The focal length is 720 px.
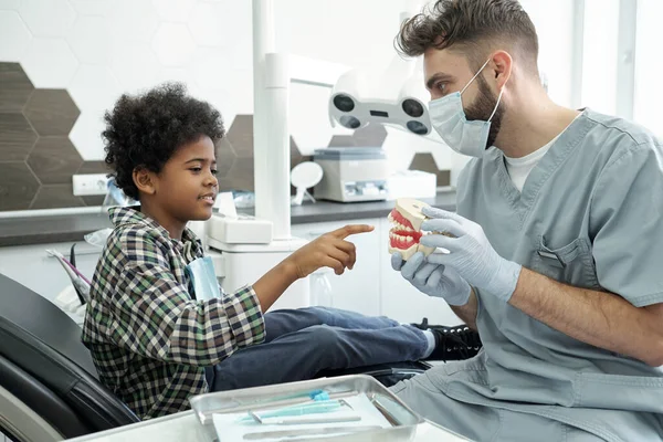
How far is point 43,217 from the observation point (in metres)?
2.97

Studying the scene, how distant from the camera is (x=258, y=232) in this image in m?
2.09

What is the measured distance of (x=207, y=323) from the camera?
4.43 ft

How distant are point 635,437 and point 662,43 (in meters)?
2.48

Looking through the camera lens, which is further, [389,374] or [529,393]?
[389,374]

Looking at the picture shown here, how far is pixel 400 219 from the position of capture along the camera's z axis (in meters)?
1.36

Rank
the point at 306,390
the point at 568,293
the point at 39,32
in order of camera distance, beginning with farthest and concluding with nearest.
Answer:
the point at 39,32
the point at 568,293
the point at 306,390

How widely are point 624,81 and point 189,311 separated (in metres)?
2.72

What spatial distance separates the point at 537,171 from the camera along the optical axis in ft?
4.61

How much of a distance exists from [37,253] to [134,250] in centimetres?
127

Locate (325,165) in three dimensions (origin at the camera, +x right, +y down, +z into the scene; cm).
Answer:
(-3, -27, 344)

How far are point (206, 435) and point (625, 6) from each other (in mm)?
3107

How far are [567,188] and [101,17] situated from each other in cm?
234

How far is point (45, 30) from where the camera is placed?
2.95 m

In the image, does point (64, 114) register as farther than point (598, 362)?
Yes

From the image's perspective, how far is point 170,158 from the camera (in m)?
1.66

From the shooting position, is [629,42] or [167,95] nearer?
[167,95]

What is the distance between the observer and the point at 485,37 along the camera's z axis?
1478mm

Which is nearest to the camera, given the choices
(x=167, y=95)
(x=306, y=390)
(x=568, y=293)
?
(x=306, y=390)

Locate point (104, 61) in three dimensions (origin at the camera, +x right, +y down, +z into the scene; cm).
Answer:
(-96, -68, 307)

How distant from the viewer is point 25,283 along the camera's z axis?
2.52 meters

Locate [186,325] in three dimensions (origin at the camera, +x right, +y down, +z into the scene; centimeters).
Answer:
(-27, 19, 134)

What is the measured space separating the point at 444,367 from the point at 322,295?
1.51m
